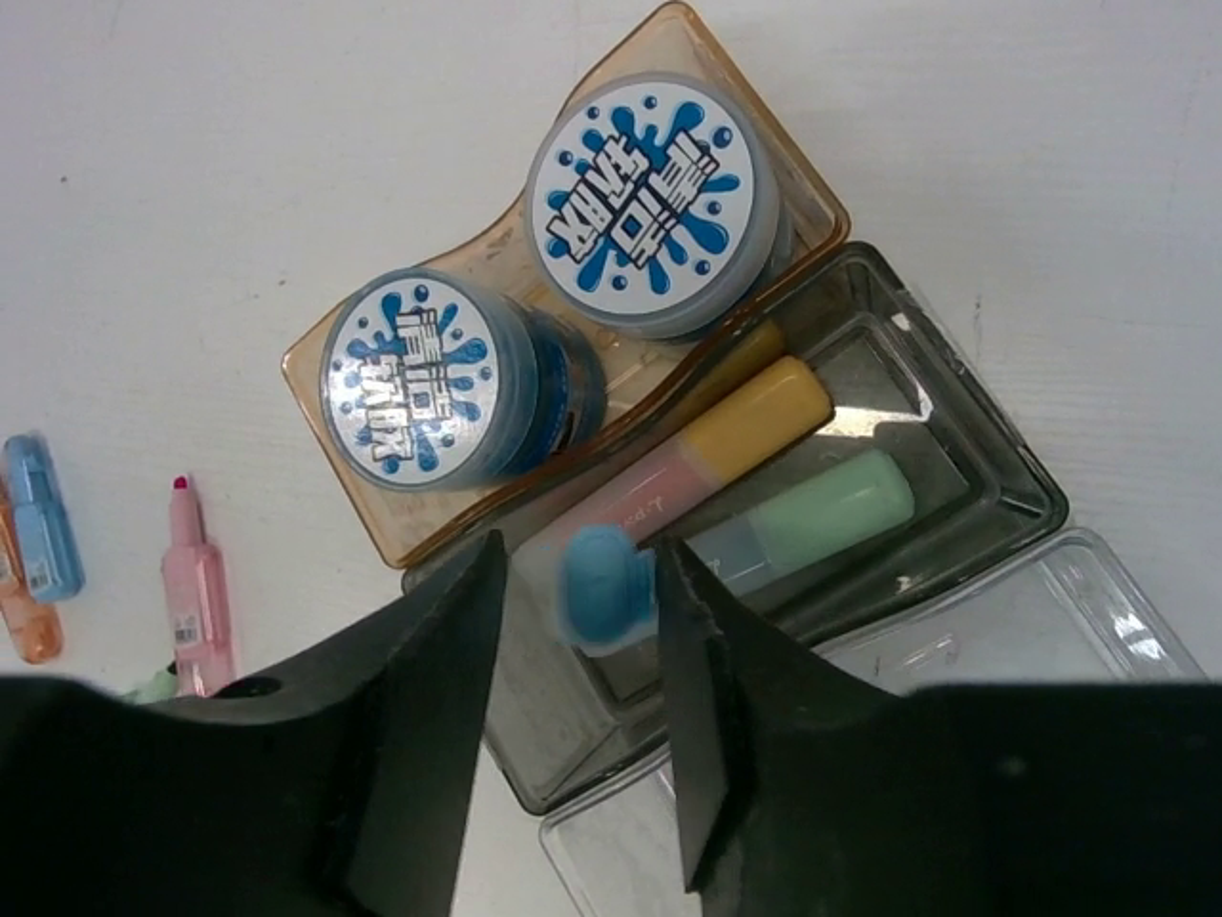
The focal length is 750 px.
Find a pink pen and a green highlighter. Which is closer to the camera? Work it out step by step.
Pink pen: pixel (193, 572), depth ≈ 32.6 cm
Green highlighter: pixel (854, 501), depth ≈ 21.6 cm
Comparison: 21.6 < 32.6
Answer: green highlighter
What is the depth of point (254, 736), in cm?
4.6
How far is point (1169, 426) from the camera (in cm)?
20.8
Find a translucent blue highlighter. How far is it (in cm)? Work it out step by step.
Location: (41, 520)
Endpoints: (22, 436), (60, 600)
Apparent size = sqrt((60 - 22)^2 + (600 - 436)^2) = 168 px
Real size ≈ 8.5 cm
Distance = focal length * real size / apparent size = 750 * 8.5 / 168 = 37.9 cm
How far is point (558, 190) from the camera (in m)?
0.196
